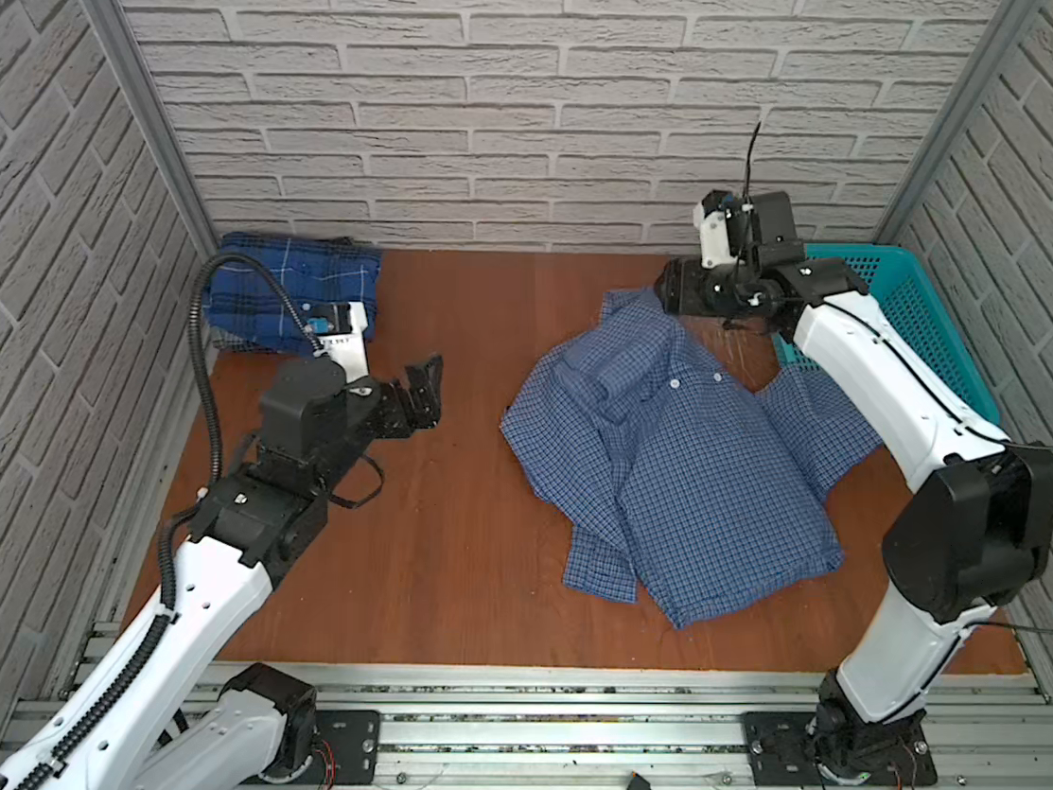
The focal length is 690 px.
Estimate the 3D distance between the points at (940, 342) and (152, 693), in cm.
107.9
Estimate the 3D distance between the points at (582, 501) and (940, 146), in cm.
78.8
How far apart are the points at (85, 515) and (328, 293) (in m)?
0.45
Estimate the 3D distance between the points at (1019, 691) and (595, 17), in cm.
101.3
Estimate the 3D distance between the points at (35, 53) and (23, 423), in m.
0.43
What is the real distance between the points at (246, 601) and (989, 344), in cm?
100.6
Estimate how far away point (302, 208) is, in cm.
119.7
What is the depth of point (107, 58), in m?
0.94
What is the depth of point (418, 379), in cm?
66.9
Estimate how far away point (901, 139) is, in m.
1.10
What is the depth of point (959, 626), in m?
0.54
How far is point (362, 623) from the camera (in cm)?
84.2
